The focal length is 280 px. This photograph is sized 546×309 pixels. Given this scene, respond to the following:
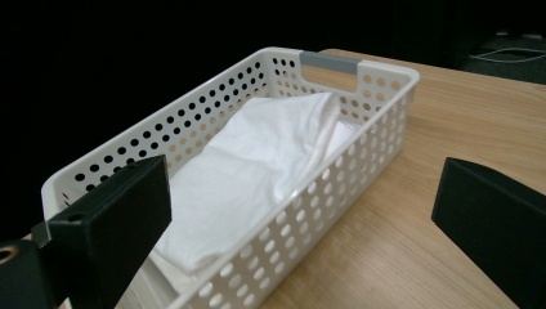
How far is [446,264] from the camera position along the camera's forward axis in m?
0.196

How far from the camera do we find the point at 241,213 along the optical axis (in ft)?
0.765

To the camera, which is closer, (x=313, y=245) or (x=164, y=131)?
(x=313, y=245)

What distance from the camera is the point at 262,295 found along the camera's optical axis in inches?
7.86

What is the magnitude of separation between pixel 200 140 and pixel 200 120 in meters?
0.026

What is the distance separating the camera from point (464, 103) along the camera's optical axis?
1.034ft

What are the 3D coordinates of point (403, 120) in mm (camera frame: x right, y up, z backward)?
(118, 31, -249)

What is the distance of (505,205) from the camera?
0.068 metres

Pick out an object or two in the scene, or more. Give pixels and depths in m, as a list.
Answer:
- basket [380, 86]: 0.268 m

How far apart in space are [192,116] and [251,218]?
0.535 ft

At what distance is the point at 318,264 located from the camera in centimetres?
21.9

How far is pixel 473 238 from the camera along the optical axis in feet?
0.256

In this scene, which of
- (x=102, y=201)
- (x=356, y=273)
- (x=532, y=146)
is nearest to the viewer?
(x=102, y=201)

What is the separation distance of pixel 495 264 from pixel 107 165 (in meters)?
0.314

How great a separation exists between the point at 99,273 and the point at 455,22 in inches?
63.57

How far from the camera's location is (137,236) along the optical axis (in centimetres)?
7.2

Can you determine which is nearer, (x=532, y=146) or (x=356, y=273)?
(x=356, y=273)

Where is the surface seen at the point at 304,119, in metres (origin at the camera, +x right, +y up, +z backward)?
(0.031, 0.034, -0.266)
